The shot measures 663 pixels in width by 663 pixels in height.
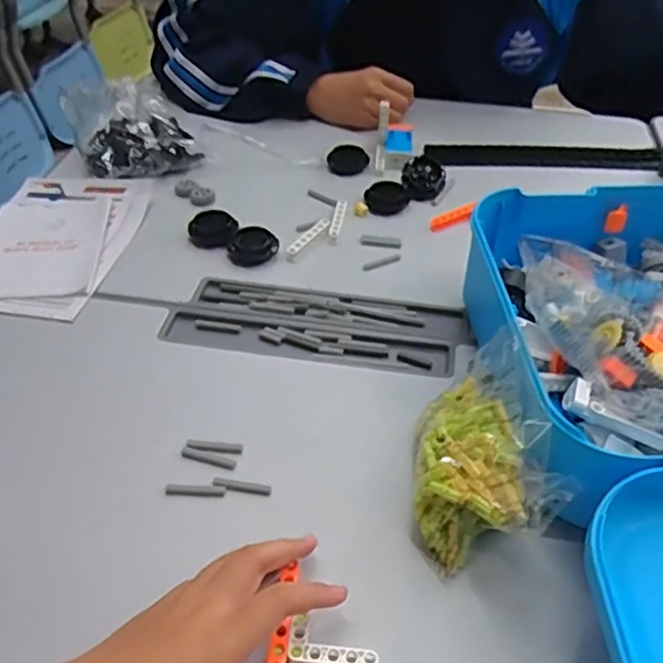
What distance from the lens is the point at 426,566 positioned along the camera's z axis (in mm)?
397

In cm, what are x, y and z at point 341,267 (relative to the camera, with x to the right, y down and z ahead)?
(0.9, -5.8, 61.2)

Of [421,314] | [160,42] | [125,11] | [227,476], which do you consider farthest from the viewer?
[125,11]

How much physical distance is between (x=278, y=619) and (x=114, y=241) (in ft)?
1.365

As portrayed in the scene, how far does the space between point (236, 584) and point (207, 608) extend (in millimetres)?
20

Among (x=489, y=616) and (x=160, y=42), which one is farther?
(x=160, y=42)

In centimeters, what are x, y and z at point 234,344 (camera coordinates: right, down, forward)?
(-8.0, 1.1, 54.1)

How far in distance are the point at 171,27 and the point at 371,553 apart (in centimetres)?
70.8

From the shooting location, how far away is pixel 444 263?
24.26 inches

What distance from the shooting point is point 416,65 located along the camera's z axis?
88.6 centimetres

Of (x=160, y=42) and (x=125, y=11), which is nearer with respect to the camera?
(x=160, y=42)

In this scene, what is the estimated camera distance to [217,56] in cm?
85.0

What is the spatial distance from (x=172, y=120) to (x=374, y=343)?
407 millimetres

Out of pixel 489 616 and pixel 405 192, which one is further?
pixel 405 192

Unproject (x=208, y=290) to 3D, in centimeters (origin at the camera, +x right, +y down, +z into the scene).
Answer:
(-11.0, -3.6, 59.0)

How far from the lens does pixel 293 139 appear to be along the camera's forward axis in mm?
776

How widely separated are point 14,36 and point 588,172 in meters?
1.429

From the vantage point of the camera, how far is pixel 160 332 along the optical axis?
1.781 ft

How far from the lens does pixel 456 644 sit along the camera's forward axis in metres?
0.362

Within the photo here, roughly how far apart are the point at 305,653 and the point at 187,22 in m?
0.765

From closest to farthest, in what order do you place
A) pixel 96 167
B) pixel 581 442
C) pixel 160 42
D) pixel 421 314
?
pixel 581 442 < pixel 421 314 < pixel 96 167 < pixel 160 42

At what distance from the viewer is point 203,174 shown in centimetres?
71.8

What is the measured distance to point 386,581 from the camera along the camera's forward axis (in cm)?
39.1
